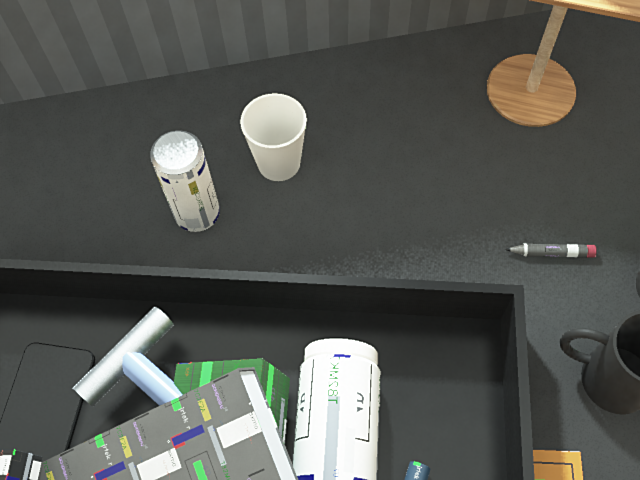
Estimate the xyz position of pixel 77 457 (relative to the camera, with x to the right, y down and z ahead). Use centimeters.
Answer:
(-21.1, 18.9, 67.3)

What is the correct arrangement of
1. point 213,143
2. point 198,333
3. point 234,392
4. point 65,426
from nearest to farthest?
point 234,392 → point 65,426 → point 198,333 → point 213,143

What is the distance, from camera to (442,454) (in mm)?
766

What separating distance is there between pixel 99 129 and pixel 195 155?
9.38 inches

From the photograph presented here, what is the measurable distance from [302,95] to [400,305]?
1.039 feet

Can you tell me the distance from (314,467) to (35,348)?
0.334 metres

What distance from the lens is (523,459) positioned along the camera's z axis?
0.692 meters

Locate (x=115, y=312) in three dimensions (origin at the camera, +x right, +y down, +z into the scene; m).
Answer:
(-0.223, 0.079, 0.842)

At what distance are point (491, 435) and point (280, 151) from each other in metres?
0.370

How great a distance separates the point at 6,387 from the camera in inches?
31.76

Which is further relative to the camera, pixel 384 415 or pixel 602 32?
pixel 602 32

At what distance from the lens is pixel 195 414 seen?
0.642m

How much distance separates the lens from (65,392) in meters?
0.795

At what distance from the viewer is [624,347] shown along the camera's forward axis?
806mm

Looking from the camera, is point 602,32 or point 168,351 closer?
point 168,351

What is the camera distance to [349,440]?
2.291 ft

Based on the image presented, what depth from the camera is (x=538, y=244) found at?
85.8cm
